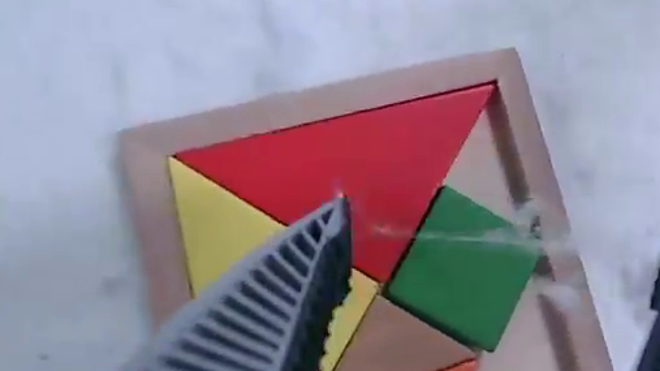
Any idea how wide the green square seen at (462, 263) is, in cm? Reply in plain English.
Side to side, the width of the green square seen at (462, 263) is about 3.3 centimeters.
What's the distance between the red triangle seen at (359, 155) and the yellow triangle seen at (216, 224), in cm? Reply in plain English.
The direct distance between the red triangle seen at (359, 155) and the yellow triangle seen at (216, 224) works out to 4.2 centimeters.
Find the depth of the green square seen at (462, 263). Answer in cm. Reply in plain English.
From where the picture was taken, the green square seen at (462, 263) is about 16.1 centimeters away.
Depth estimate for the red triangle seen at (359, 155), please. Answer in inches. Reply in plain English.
The red triangle seen at (359, 155) has a depth from the camera of 6.4 inches.
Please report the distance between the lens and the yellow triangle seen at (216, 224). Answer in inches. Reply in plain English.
The distance from the camera to the yellow triangle seen at (216, 224) is 6.0 inches.
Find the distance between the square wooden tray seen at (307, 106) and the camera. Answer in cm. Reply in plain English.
In camera coordinates, the square wooden tray seen at (307, 106) has a depth of 16.4 centimeters.
